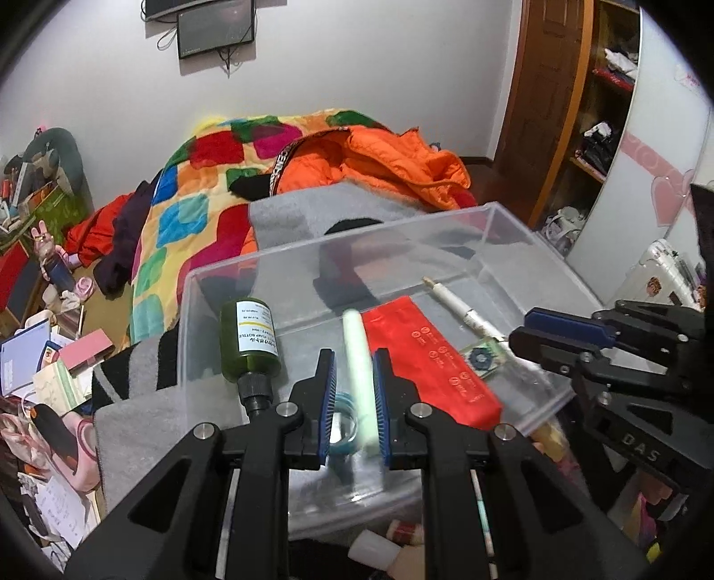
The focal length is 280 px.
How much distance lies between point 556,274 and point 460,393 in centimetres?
11.6

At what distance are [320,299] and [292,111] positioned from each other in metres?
1.579

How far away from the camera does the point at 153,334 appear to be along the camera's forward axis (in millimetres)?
349

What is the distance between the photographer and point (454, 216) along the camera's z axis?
8.21 inches

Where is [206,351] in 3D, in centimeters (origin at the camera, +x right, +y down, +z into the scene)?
(-9.3, 3.9, 14.7)

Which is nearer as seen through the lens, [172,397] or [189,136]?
[172,397]

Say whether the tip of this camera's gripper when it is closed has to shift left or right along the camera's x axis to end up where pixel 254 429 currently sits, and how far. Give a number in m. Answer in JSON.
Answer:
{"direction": "left", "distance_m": 0.030}

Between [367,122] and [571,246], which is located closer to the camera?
[367,122]

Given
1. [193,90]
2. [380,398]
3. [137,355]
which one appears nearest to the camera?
[380,398]

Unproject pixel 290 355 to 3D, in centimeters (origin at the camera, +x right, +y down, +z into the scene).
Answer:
(-5.1, 5.2, 20.2)

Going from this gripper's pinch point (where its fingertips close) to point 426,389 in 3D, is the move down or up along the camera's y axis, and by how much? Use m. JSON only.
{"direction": "down", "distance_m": 0.029}

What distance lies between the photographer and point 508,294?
23.0 cm

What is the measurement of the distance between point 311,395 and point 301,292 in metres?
0.125

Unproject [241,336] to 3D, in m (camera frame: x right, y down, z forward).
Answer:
(-0.074, 0.031, 0.163)

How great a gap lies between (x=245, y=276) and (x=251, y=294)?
0.057ft

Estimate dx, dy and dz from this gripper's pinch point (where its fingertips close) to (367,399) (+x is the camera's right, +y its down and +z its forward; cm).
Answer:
(0.6, 3.4, 2.7)

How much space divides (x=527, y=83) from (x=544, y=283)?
2.273 metres

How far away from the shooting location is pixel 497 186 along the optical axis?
188.4 centimetres

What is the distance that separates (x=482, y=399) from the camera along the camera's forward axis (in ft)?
0.481

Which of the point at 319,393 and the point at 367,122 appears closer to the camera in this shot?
the point at 319,393

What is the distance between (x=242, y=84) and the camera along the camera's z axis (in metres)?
1.092

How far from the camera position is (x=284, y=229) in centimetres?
32.9

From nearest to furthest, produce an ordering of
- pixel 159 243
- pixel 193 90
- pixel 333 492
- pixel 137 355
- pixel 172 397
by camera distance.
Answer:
1. pixel 333 492
2. pixel 172 397
3. pixel 137 355
4. pixel 159 243
5. pixel 193 90

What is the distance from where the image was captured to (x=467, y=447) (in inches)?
2.55

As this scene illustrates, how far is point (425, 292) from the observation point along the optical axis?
0.788 feet

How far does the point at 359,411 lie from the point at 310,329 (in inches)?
3.36

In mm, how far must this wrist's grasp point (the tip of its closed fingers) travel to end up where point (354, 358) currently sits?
55
